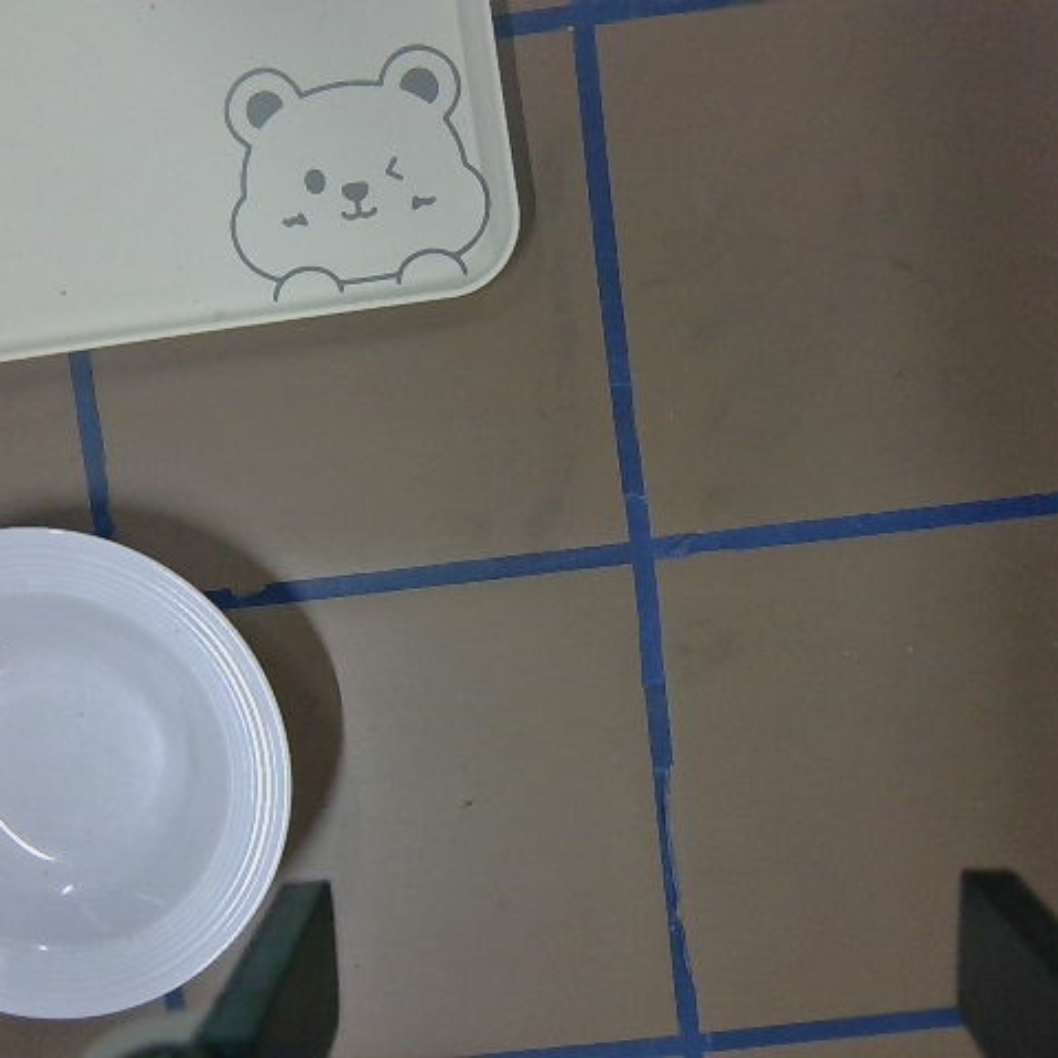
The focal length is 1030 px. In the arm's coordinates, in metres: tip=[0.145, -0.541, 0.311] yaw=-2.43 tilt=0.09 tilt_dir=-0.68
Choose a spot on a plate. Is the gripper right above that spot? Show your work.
Plate: at (71, 761)
Spot straight below the gripper: (604, 638)
Error right in the picture ≈ -0.253 m
Error up in the picture ≈ -0.053 m
Picture right, in the arm's axes = (cos(yaw), sin(yaw)) = (cos(-2.43), sin(-2.43)) = (-0.757, -0.653)
Picture up, in the arm's axes = (-sin(yaw), cos(yaw)) = (0.653, -0.757)
Move = error right · picture right + error up · picture up = -0.253 · (-0.757, -0.653) + (-0.053) · (0.653, -0.757) = (0.157, 0.205) m
New position = tip + move = (0.145, -0.541) + (0.157, 0.205) = (0.302, -0.336) m
Distance to move = √(0.157² + 0.205²) = 0.258 m
Lined up (within 0.02 m)? 0.258 ≥ 0.02, so no
